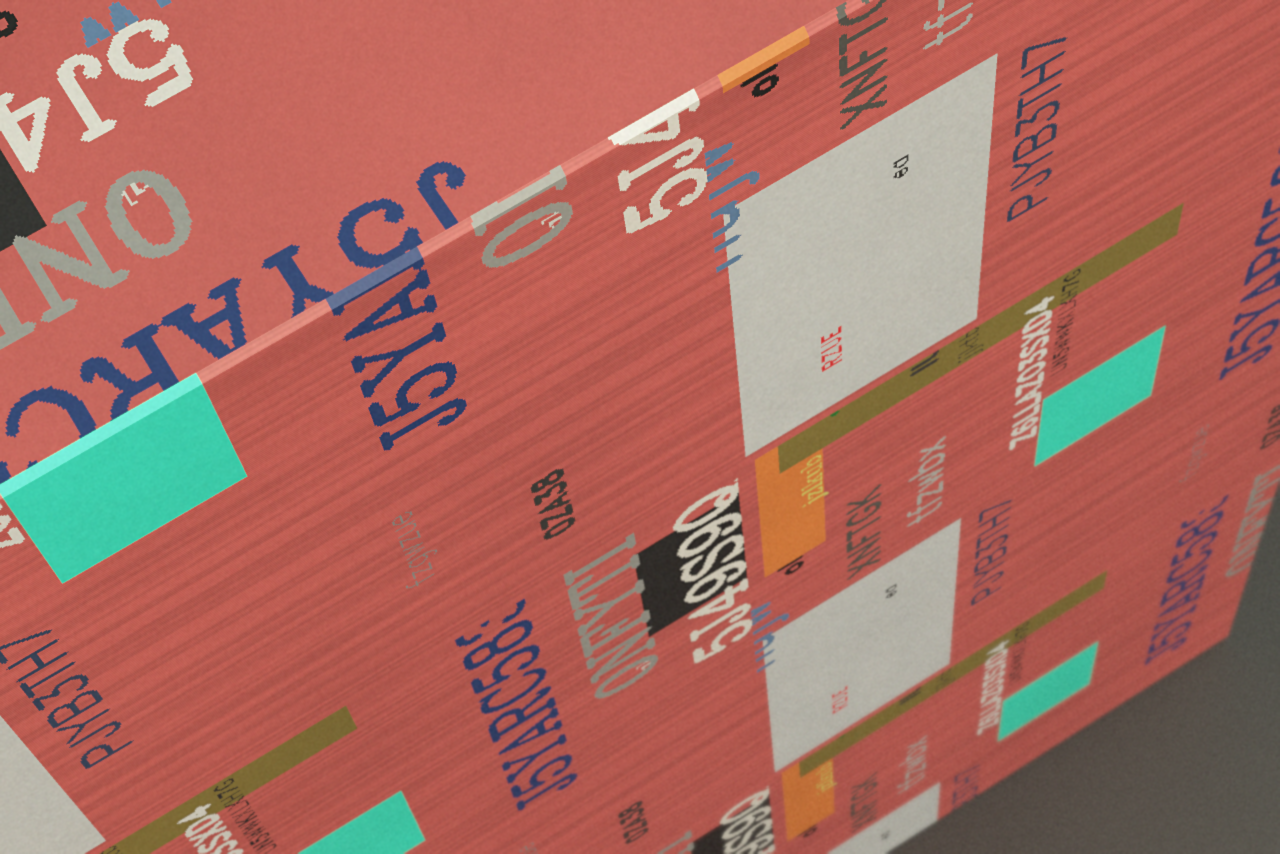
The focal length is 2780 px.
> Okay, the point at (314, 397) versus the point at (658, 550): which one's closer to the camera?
Pretty sure it's the point at (314, 397).
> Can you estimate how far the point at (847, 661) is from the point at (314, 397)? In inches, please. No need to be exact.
Roughly 6 inches in a straight line.
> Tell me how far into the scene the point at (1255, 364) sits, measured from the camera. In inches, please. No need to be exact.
The camera is 15 inches from the point at (1255, 364).
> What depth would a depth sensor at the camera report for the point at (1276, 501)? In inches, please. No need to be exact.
The depth is 20 inches.
